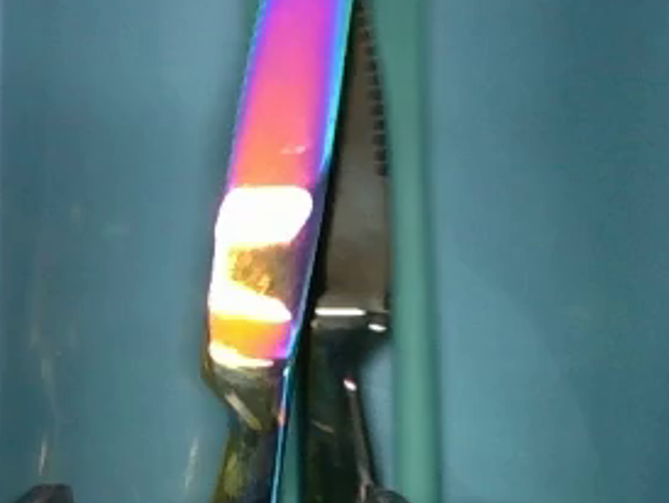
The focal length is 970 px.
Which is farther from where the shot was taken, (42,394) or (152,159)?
(152,159)

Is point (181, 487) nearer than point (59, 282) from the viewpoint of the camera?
No

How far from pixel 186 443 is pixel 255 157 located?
0.187 feet

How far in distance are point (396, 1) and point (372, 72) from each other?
0.014 meters

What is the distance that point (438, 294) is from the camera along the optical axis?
190mm

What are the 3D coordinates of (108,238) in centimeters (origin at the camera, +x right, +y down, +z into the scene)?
(-4.2, -0.3, 17.6)

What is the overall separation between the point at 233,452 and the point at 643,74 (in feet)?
0.337

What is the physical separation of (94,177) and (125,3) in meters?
0.034

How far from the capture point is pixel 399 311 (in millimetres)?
189

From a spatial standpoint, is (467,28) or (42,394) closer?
(42,394)

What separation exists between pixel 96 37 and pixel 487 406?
0.100 meters

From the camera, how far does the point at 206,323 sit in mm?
184

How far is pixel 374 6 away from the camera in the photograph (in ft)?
0.643

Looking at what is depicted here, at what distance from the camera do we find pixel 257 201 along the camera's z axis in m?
0.181

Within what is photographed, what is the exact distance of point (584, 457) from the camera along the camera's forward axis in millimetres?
183

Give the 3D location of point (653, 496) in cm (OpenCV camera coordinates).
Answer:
(5.9, 4.6, 18.3)

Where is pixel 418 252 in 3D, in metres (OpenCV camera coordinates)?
(0.016, 0.001, 0.189)

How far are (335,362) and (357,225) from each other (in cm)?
2.7

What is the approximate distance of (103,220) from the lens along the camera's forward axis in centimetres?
17.5

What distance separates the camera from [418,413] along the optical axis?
18.6 cm

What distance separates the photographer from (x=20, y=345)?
0.156 meters
